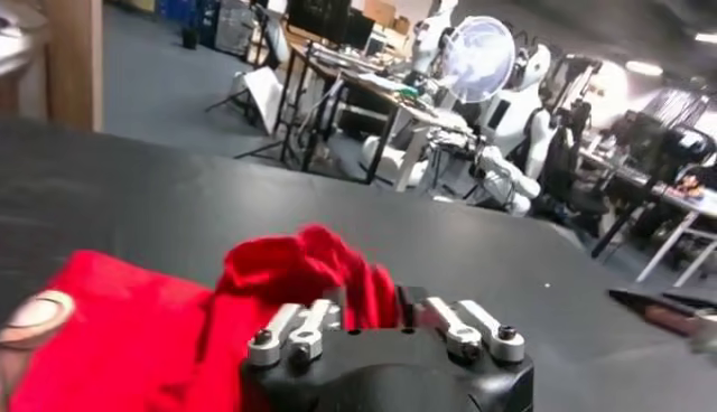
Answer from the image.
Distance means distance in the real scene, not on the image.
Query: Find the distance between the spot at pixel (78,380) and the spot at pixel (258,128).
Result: About 313.5cm.
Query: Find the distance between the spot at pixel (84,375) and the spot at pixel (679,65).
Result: About 680.8cm.
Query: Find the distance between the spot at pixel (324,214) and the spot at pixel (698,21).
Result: About 647.3cm.
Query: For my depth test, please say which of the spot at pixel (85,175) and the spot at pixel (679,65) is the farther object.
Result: The spot at pixel (679,65).
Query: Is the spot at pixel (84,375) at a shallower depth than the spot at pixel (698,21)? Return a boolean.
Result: True
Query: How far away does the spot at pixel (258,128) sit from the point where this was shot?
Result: About 317.3cm.
